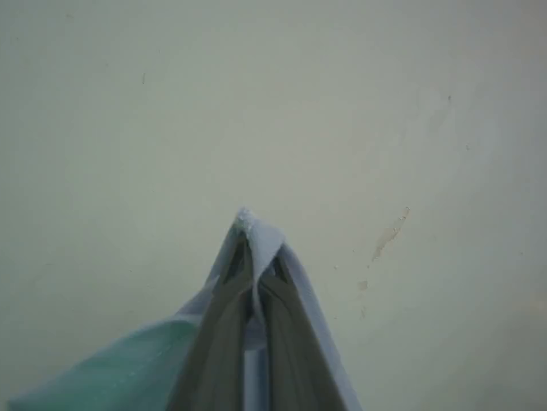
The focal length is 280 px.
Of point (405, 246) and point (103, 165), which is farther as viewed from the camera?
point (405, 246)

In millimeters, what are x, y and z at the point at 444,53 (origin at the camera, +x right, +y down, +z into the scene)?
(226, -201, 366)

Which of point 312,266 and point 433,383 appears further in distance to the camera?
point 433,383

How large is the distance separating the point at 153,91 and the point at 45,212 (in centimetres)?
16.2

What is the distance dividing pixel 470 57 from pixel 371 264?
31.6 centimetres

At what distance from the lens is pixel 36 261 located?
0.900 ft

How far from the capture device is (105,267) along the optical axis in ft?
0.967

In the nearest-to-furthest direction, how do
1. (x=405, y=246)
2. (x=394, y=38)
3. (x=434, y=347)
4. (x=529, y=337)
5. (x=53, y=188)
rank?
(x=53, y=188) → (x=394, y=38) → (x=405, y=246) → (x=434, y=347) → (x=529, y=337)

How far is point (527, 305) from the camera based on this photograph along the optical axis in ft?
1.747

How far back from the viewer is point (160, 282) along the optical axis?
12.40 inches

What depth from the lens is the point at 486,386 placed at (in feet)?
1.806

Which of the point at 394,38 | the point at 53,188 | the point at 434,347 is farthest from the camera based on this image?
the point at 434,347

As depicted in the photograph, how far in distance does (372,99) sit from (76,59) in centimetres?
32.3

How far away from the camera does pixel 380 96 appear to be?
35.1 cm

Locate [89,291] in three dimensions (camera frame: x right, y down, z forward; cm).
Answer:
(-19.8, 9.3, 29.5)

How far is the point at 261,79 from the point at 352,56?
0.116 meters

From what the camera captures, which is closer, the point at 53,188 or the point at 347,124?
the point at 53,188

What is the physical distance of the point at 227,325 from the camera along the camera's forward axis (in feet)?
0.212

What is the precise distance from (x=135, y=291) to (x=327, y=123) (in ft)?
0.964

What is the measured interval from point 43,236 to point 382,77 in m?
0.418

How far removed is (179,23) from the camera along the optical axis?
0.269 metres

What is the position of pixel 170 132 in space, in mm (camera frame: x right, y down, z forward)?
(-107, -76, 287)

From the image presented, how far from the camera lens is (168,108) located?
282mm
